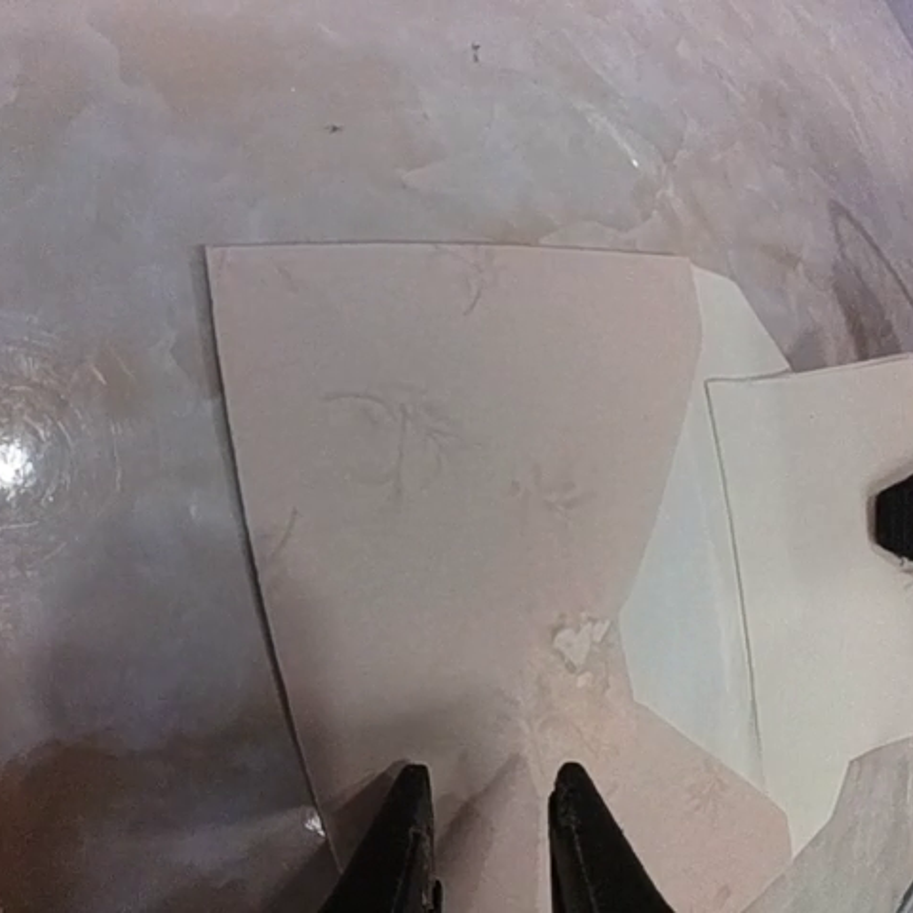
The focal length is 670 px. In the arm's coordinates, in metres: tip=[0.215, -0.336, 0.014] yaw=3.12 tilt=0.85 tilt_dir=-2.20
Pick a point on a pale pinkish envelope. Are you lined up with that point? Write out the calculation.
Pale pinkish envelope: at (457, 417)
Where the gripper would land if it went straight down: (464, 779)
Gap right in the image ~ 0.000 m
Gap up in the image ~ 0.060 m
Image right, in the arm's axes = (cos(yaw), sin(yaw)) = (cos(3.12), sin(3.12)) = (-1.000, 0.022)
Image up, in the arm's axes = (-sin(yaw), cos(yaw)) = (-0.022, -1.000)
Move = gap right * image right + gap up * image up = 0.000 * (-1.000, 0.022) + 0.060 * (-0.022, -1.000) = (-0.001, -0.060) m
Goal = tip + move = (0.215, -0.336) + (-0.001, -0.060) = (0.214, -0.396) m
Length of the move = sqrt((-0.001)**2 + (-0.060)**2) = 0.060 m
Lined up (within 0.02 m)? 0.060 >= 0.02, so no
